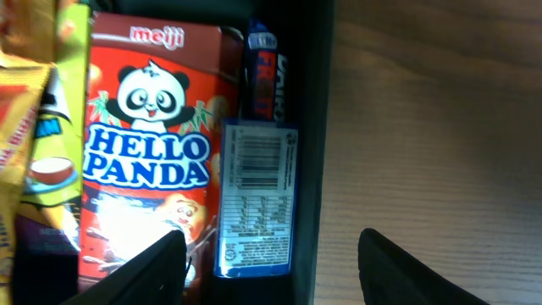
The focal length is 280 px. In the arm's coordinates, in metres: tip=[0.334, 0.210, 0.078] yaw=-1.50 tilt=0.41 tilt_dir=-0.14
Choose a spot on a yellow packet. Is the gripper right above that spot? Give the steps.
Yellow packet: pixel (23, 79)
Going straight down, the gripper lands at: (262, 222)
Gap right in the picture: about -0.111 m
Gap up in the picture: about 0.067 m
Picture right, in the arm's axes = (cos(yaw), sin(yaw)) = (cos(-1.50), sin(-1.50)) = (0.071, -0.997)
Picture up, in the arm's axes = (-sin(yaw), cos(yaw)) = (0.997, 0.071)
Move = gap right * picture right + gap up * picture up = -0.111 * (0.071, -0.997) + 0.067 * (0.997, 0.071) = (0.059, 0.115) m
Goal = tip + move = (0.334, 0.210) + (0.059, 0.115) = (0.393, 0.325) m
Length of the move = sqrt(0.059^2 + 0.115^2) = 0.129 m
Lined up (within 0.02 m)? 0.129 >= 0.02, so no
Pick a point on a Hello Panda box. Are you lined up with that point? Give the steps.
Hello Panda box: pixel (164, 67)
Going straight down, the gripper lands at: (262, 222)
Gap right in the picture: about -0.046 m
Gap up in the picture: about 0.072 m
Picture right, in the arm's axes = (cos(yaw), sin(yaw)) = (cos(-1.50), sin(-1.50)) = (0.071, -0.997)
Picture up, in the arm's axes = (-sin(yaw), cos(yaw)) = (0.997, 0.071)
Move = gap right * picture right + gap up * picture up = -0.046 * (0.071, -0.997) + 0.072 * (0.997, 0.071) = (0.069, 0.051) m
Goal = tip + move = (0.334, 0.210) + (0.069, 0.051) = (0.403, 0.261) m
Length of the move = sqrt(0.069^2 + 0.051^2) = 0.086 m
Lined up (within 0.02 m)? 0.086 >= 0.02, so no
